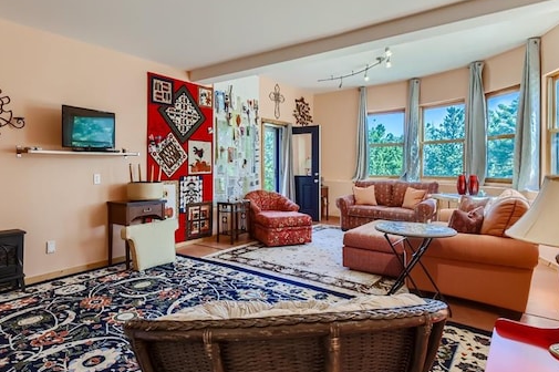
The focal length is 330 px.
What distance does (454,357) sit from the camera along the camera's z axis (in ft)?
7.44

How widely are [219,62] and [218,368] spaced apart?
15.0 feet

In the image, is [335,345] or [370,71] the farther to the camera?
[370,71]

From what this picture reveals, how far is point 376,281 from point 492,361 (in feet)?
7.38

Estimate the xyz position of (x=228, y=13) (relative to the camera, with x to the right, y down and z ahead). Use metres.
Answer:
(-0.50, -1.69, 3.20)

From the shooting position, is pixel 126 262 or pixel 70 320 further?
pixel 126 262

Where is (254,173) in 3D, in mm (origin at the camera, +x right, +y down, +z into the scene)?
(-502, -252, 6419)

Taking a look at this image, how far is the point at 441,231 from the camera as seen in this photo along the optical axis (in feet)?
9.53

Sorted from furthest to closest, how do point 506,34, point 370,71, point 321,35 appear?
point 370,71 > point 506,34 > point 321,35

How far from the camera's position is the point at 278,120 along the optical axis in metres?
7.17

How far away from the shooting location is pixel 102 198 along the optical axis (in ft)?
13.6

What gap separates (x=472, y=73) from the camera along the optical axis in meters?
5.94

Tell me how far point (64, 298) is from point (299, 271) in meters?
2.38

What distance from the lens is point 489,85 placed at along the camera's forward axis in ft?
19.0

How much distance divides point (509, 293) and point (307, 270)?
1.92 m

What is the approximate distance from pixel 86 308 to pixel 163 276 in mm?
944

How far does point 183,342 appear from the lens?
0.80 metres

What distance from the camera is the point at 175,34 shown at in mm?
3694

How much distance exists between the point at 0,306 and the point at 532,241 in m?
3.80

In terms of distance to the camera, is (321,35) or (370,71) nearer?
(321,35)

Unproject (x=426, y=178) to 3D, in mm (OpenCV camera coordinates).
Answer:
(3004, -159, 7029)

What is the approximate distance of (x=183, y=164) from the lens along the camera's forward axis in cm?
507

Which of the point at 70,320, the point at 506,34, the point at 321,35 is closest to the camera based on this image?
the point at 70,320
